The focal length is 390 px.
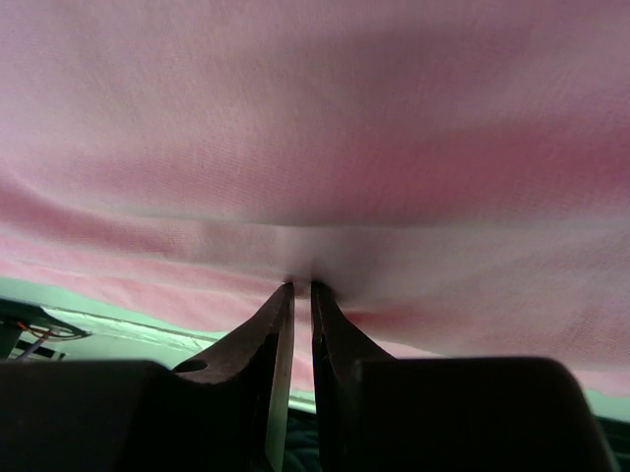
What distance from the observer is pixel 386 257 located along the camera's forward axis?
0.383 feet

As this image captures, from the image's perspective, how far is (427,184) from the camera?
89mm

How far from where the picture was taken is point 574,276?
0.352ft

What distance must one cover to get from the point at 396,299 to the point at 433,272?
2.0 cm

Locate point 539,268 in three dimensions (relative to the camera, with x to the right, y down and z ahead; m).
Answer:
(0.063, 0.008, 0.109)

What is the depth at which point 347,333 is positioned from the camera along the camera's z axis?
3.65 inches

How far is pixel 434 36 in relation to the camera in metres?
0.064

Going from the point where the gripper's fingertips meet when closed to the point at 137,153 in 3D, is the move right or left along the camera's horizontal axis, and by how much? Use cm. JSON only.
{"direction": "left", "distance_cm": 4.3}

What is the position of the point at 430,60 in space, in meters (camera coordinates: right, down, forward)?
(0.020, -0.031, 0.067)

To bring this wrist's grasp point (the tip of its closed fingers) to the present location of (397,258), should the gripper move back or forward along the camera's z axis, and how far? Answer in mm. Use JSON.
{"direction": "back", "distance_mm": 33}

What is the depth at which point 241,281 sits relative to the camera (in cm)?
15.3

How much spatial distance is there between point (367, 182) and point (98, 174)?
7.9 cm

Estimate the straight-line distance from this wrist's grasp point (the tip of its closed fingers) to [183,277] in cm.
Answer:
5.4

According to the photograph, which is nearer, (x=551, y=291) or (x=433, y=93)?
(x=433, y=93)

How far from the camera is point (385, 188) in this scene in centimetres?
9.2

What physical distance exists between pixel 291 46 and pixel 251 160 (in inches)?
1.23

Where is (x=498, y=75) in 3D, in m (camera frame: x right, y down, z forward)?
(0.032, -0.029, 0.067)

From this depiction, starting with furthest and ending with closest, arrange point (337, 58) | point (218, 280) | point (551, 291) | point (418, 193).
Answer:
point (218, 280) > point (551, 291) > point (418, 193) > point (337, 58)

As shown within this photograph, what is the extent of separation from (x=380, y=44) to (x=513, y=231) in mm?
59

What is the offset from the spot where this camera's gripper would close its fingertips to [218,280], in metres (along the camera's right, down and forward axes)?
(-0.035, -0.002, 0.007)

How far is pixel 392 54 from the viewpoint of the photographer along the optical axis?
2.68 inches

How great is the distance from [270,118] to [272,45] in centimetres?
1.6

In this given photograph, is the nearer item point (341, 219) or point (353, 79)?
point (353, 79)

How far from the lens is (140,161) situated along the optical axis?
10.5 centimetres

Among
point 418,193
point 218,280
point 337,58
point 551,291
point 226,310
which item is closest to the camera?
point 337,58

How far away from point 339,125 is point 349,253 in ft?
0.154

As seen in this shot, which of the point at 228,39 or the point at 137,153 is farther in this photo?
the point at 137,153
